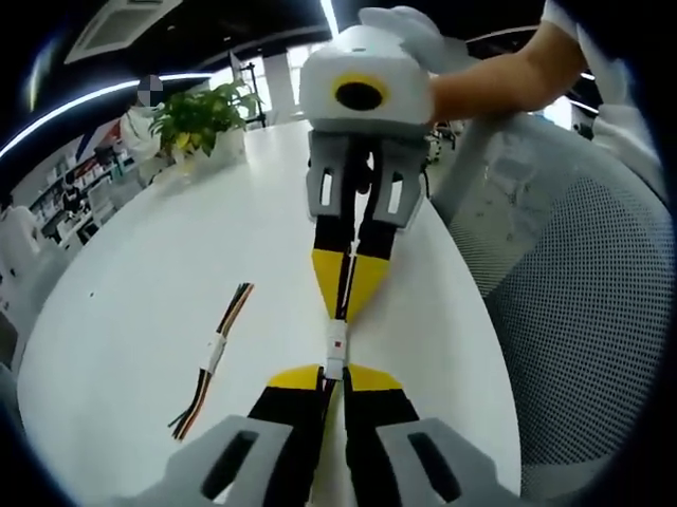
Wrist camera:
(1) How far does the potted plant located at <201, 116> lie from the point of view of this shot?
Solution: 46.7 cm
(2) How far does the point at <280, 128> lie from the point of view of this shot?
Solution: 124.3 cm
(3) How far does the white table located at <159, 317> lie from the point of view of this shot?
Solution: 18.5 cm
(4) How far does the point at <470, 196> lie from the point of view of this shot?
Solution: 24.7 cm
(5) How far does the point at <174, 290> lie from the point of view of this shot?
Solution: 21.5 cm
